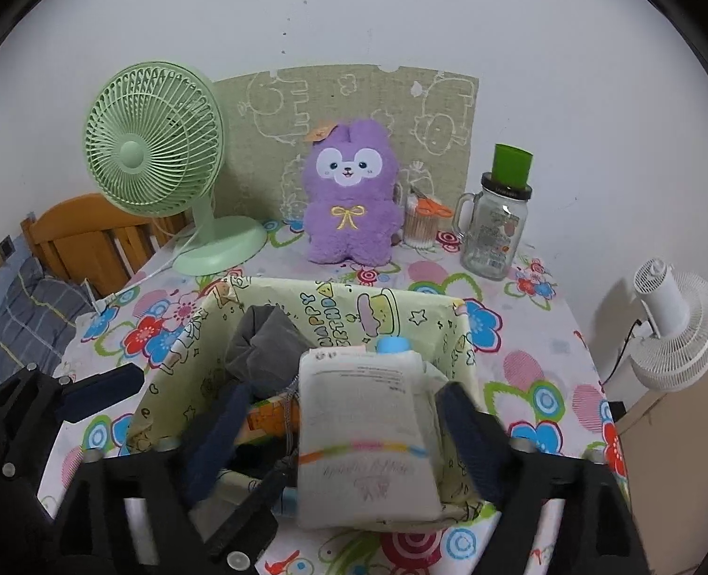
For this image, determine the depth of the soft white squeeze tube seen at x=368, y=433. [meters] Tell me briefly. 0.120m from the camera.
Need depth of the purple plush bunny seen at x=351, y=194 from the camera. [meters] Tell me briefly. Maybe 0.369m.
In this image, which is closer: the pale green paper box seen at x=346, y=306 or the spot at x=413, y=234? Tell me briefly. The pale green paper box seen at x=346, y=306, I think.
